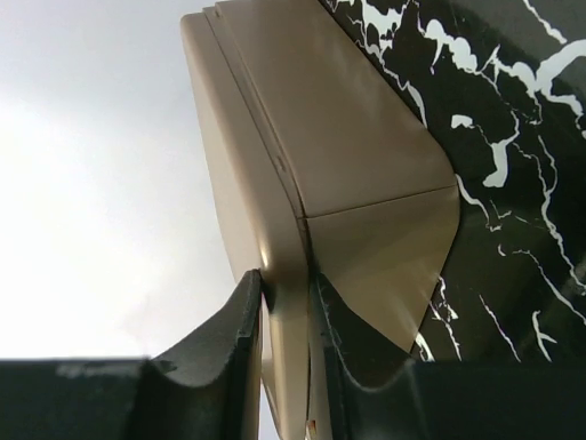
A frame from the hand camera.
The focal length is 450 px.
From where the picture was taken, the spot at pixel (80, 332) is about 31.1 in away.
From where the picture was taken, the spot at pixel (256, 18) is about 8.4 in away.
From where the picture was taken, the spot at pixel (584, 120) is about 3.8 in away.
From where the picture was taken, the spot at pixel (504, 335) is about 5.5 in away.
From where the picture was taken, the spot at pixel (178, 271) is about 29.0 in away.
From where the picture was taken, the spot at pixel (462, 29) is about 5.1 in away.
